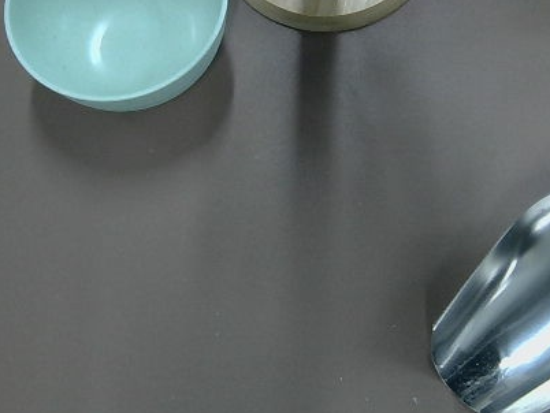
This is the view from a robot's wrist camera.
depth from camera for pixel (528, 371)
The depth is 34.4 cm.
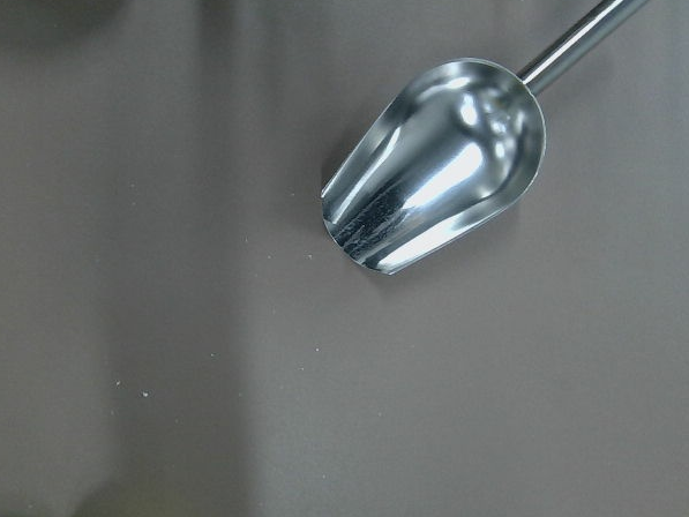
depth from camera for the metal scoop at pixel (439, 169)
The depth is 34.3 cm.
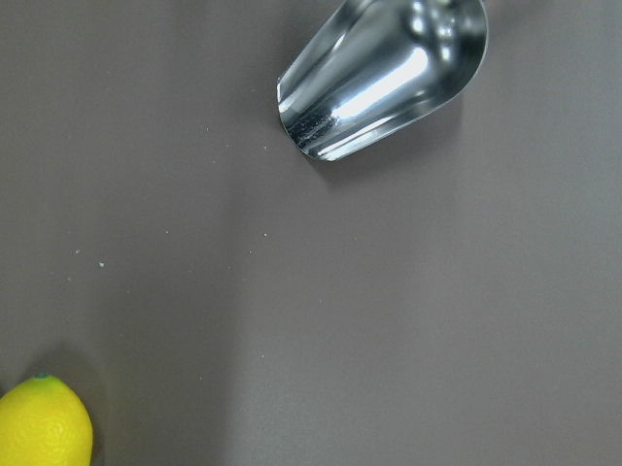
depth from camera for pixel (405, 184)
The depth is 33.0 cm.
